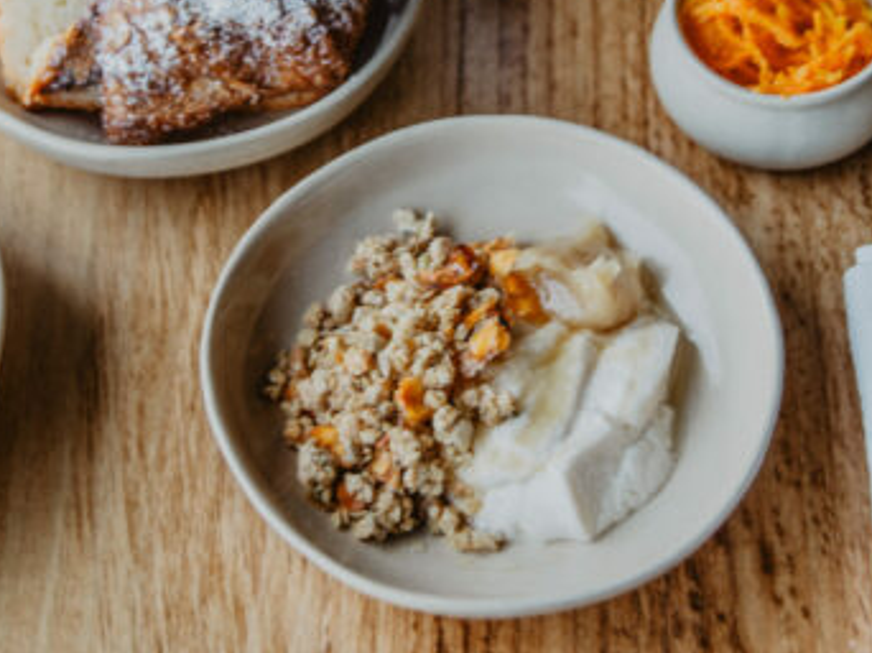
Input: Estimate the small white bowl at x=529, y=210's real width, not how big it looks in the image.
a: 7.2 in
b: 10.6 in
c: 15.7 in
d: 4.9 in
Output: a
Input: Let me know the depth of the small white bowl at x=529, y=210.
a: 164.1 in
b: 35.9 in
c: 76.8 in
Output: b
